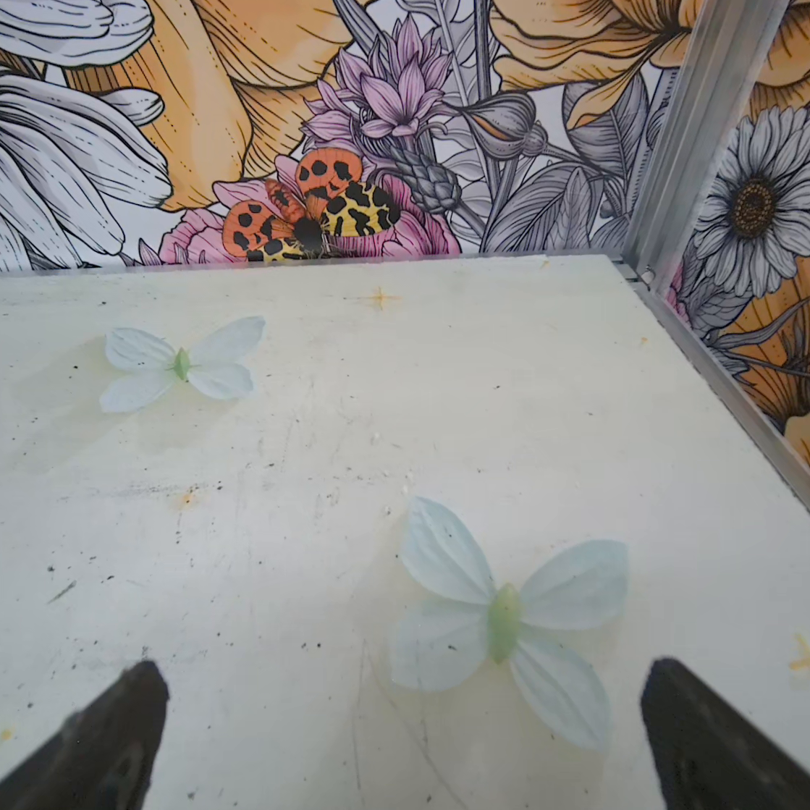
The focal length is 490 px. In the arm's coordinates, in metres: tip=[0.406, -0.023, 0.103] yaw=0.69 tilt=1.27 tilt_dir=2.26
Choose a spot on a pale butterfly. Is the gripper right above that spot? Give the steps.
Pale butterfly: pixel (470, 627)
Spot straight below the gripper: (398, 796)
Offset right in the picture ~ 0.029 m
Offset up in the picture ~ 0.054 m
Picture right, in the arm's axes = (cos(yaw), sin(yaw)) = (cos(0.69), sin(0.69)) = (0.771, 0.637)
Picture up, in the arm's axes = (-sin(yaw), cos(yaw)) = (-0.637, 0.771)
Move = offset right * picture right + offset up * picture up = 0.029 * (0.771, 0.637) + 0.054 * (-0.637, 0.771) = (-0.012, 0.060) m
Target = tip + move = (0.406, -0.023) + (-0.012, 0.060) = (0.394, 0.037) m
Distance to move = sqrt((-0.012)**2 + 0.060**2) = 0.061 m
Lined up (within 0.02 m)? 0.061 >= 0.02, so no
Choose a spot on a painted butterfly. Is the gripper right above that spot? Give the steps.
Painted butterfly: pixel (344, 208)
Spot straight below the gripper: (398, 796)
Offset right in the picture ~ -0.050 m
Offset up in the picture ~ 0.381 m
Picture right, in the arm's axes = (cos(yaw), sin(yaw)) = (cos(0.69), sin(0.69)) = (0.771, 0.637)
Picture up, in the arm's axes = (-sin(yaw), cos(yaw)) = (-0.637, 0.771)
Move = offset right * picture right + offset up * picture up = -0.050 * (0.771, 0.637) + 0.381 * (-0.637, 0.771) = (-0.281, 0.262) m
Target = tip + move = (0.406, -0.023) + (-0.281, 0.262) = (0.125, 0.239) m
Distance to move = sqrt((-0.281)**2 + 0.262**2) = 0.384 m
Lined up (within 0.02 m)? 0.384 >= 0.02, so no
